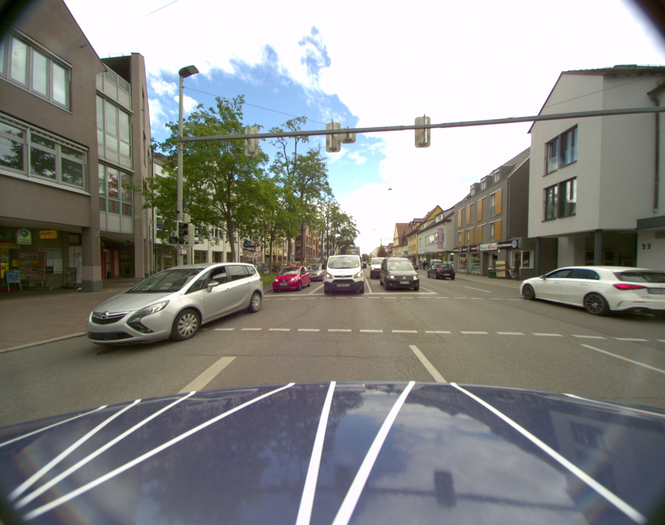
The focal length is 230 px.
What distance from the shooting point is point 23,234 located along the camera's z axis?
11.7m

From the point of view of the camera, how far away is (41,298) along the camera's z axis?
10.5 meters

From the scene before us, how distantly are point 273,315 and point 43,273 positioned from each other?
13813 mm

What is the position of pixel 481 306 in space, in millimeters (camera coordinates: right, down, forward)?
(5577, 1559, 8842)

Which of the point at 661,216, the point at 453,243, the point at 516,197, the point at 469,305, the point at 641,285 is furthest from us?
the point at 453,243

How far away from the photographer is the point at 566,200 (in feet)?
49.2

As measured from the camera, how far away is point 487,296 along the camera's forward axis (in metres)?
11.6

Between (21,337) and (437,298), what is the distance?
13262mm

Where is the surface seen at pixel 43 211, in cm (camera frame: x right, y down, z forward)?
(-1239, -228, 997)

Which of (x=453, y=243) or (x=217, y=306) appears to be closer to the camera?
(x=217, y=306)

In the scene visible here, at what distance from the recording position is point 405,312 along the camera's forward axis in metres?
7.88

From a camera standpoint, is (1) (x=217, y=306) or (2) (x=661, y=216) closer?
(1) (x=217, y=306)

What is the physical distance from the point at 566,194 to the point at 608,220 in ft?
10.4

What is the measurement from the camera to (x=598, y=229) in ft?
41.8

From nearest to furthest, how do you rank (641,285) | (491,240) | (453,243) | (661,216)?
(641,285), (661,216), (491,240), (453,243)

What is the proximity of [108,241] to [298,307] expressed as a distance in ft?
60.6

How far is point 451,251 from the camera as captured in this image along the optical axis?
3563 cm

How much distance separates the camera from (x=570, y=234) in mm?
14498

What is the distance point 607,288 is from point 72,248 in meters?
24.2

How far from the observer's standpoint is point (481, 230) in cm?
2498

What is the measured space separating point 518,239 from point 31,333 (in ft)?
92.1

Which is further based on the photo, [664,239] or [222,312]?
[664,239]

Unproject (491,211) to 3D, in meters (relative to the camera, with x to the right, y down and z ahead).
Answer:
(15.62, -5.31, 23.15)
